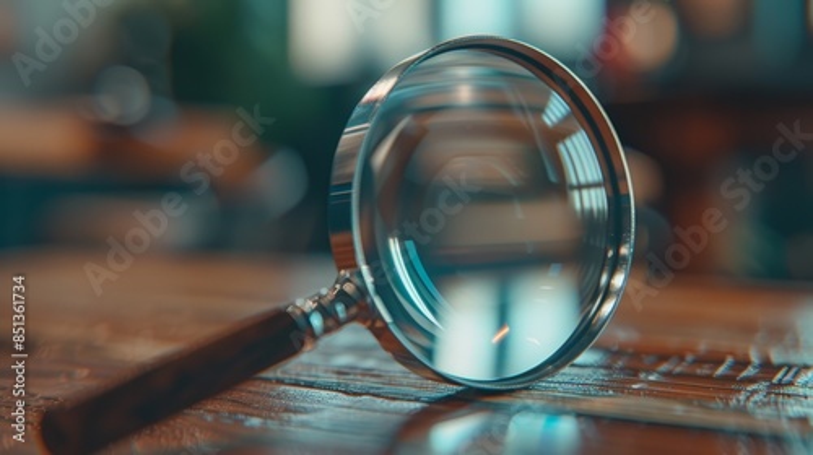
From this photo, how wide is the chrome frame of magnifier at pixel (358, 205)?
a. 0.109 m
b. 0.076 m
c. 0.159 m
b.
